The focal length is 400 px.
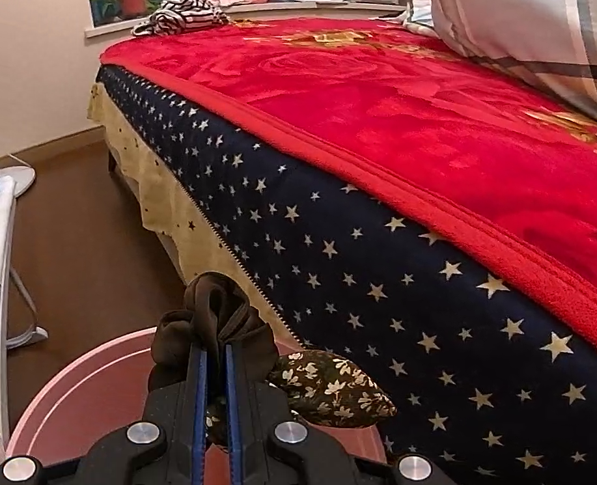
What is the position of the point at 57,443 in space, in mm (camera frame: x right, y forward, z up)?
(-174, 232, -153)

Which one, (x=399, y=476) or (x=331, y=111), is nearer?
(x=399, y=476)

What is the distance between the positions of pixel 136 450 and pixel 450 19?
73.6 centimetres

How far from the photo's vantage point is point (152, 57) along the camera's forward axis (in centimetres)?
63.5

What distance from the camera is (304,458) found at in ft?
0.228

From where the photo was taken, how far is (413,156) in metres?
0.234

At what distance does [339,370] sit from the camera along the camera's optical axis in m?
0.126

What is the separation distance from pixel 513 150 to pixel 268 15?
178.4 cm

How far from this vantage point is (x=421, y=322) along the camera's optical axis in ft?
0.628

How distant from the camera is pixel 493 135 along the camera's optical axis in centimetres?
25.2

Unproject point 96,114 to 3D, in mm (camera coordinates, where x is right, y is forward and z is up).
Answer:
(-608, 1080, 407)

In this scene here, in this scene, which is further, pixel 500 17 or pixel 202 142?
pixel 500 17

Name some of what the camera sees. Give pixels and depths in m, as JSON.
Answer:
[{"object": "dark floral cloth", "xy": [319, 386], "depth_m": 0.121}]

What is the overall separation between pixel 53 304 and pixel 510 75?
39.72 inches

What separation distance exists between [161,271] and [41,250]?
1.268 ft

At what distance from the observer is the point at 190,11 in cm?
88.0

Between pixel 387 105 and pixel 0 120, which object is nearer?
pixel 387 105

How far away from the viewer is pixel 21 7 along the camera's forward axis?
1058 mm
